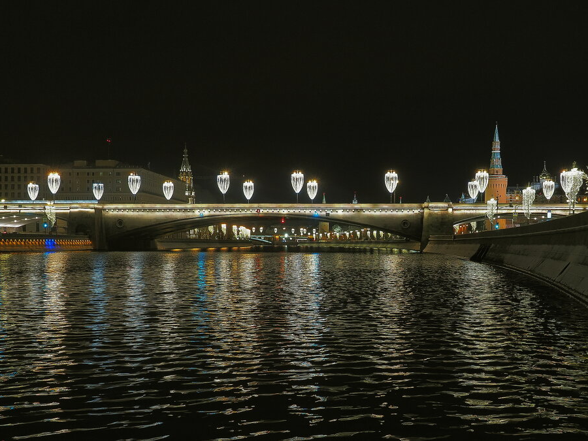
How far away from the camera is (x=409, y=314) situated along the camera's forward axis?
24.9m

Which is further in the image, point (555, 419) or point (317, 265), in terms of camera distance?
point (317, 265)

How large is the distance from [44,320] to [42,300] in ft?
22.8

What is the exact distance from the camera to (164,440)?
32.0 feet

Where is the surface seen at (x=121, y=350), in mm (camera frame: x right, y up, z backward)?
(-4113, -3095, -17030)

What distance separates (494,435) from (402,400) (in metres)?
2.19

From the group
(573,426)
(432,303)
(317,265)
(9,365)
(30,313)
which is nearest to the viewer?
(573,426)

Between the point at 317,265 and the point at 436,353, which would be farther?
the point at 317,265

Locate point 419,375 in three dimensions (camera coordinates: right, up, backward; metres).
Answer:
(2.48, -3.07, -14.25)

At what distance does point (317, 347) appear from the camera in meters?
17.6

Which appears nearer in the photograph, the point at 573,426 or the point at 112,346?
the point at 573,426

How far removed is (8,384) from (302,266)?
176 ft

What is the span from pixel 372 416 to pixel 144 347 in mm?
7977

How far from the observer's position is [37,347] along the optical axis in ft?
57.2

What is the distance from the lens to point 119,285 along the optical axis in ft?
129

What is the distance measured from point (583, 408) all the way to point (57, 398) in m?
8.76

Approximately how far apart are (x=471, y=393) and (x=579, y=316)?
41.8 feet

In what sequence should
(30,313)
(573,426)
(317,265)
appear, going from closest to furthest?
(573,426) < (30,313) < (317,265)

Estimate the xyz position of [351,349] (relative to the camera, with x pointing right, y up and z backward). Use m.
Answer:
(1.37, -3.11, -17.25)

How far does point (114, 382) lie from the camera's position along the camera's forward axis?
13.5 m

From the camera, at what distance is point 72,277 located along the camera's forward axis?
151 ft

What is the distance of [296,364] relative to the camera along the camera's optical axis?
15400 mm

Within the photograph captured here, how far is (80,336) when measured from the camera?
19.4 metres
